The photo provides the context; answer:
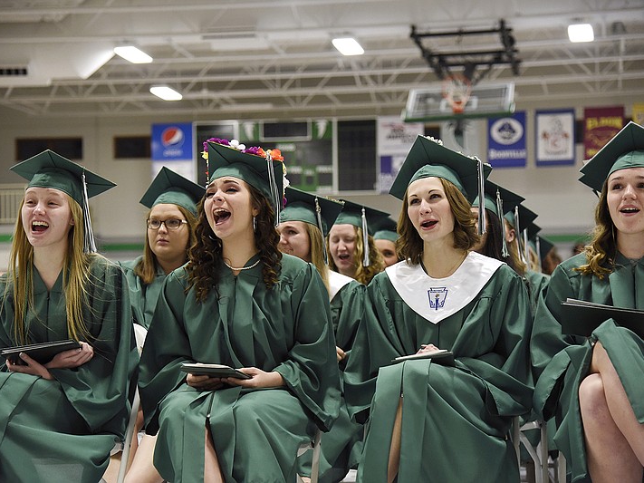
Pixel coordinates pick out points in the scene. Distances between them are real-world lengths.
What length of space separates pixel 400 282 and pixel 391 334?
0.84ft

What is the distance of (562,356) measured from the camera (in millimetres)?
3626

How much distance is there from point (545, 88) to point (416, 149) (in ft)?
49.8

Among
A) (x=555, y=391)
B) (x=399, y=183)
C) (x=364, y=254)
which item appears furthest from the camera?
(x=364, y=254)

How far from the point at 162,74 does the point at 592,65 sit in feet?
30.6

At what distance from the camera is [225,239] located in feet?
13.0

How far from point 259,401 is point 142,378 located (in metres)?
0.67

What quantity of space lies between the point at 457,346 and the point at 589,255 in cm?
75

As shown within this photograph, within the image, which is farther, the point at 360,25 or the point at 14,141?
the point at 14,141

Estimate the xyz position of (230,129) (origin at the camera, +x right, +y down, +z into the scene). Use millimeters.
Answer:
(-1864, -2289, 17503)

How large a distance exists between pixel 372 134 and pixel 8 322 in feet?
45.3

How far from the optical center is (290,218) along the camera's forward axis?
5357 mm

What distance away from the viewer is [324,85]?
20004 millimetres

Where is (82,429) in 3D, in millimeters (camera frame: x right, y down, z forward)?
(-1036, 816, 3710)

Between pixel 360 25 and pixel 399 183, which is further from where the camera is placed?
pixel 360 25

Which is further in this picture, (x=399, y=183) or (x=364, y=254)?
(x=364, y=254)

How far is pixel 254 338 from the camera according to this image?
377 centimetres

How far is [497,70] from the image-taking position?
1828 cm

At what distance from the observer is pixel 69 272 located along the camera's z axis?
3.89 m

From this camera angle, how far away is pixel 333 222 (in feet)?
18.0

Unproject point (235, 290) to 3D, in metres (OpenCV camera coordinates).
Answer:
(-0.39, 0.22, 3.86)

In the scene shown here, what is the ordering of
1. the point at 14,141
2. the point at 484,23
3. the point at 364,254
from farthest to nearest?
the point at 14,141
the point at 484,23
the point at 364,254

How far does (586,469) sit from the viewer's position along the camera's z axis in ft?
10.8
